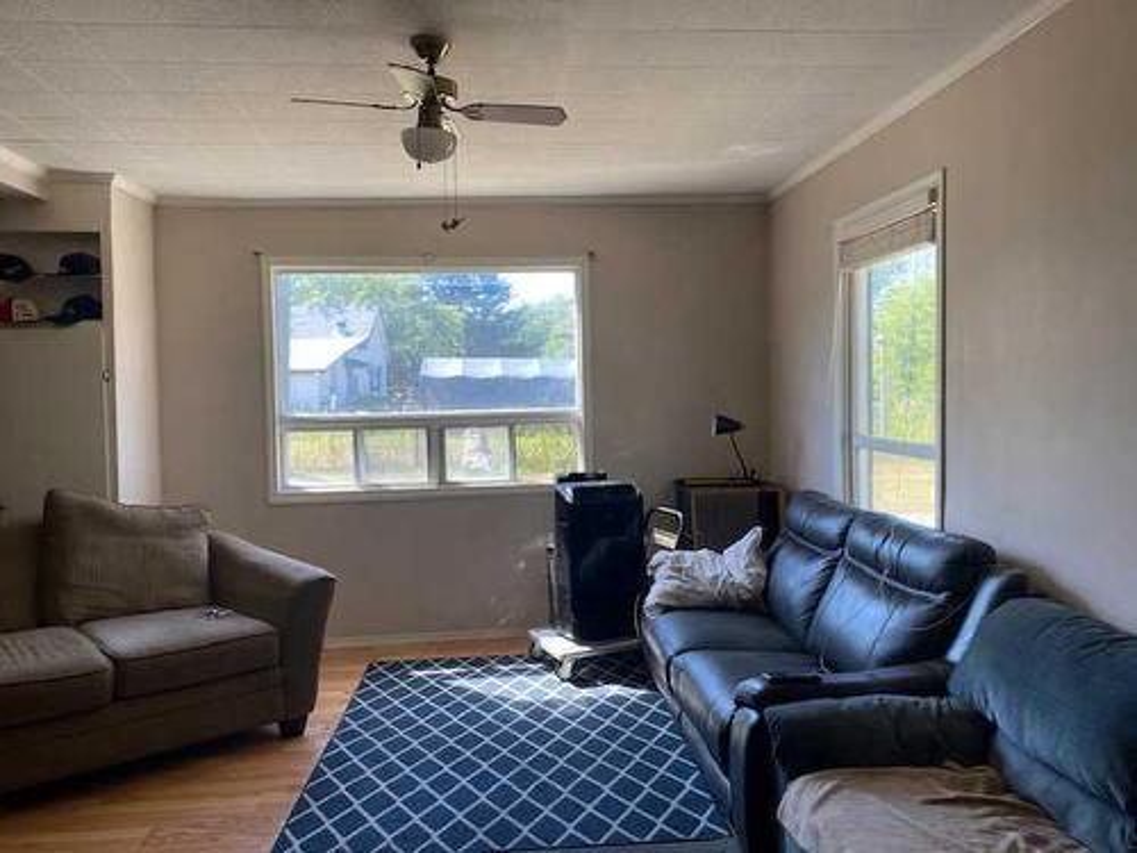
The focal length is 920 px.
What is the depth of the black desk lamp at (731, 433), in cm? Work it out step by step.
Endpoints: (727, 415), (742, 478)
Actual size ≈ 33.4 cm
Size in the image = √((742 − 727)² + (478 − 415)²) = 65 px
Distance = focal length × actual size ÷ size in the image = 920 × 33.4 ÷ 65 = 472.7 cm
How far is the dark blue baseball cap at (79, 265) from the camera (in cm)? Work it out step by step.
Endpoints: (58, 263), (101, 263)
Actual size ≈ 20.0 cm
Size in the image = 101 − 58 = 43 px
Distance = focal length × actual size ÷ size in the image = 920 × 20.0 ÷ 43 = 427.9 cm
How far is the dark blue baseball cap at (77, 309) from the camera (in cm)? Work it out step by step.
Endpoints: (46, 317), (102, 307)
Actual size ≈ 26.7 cm
Size in the image = √((102 − 46)² + (317 − 307)²) = 57 px
Distance = focal length × actual size ÷ size in the image = 920 × 26.7 ÷ 57 = 430.9 cm
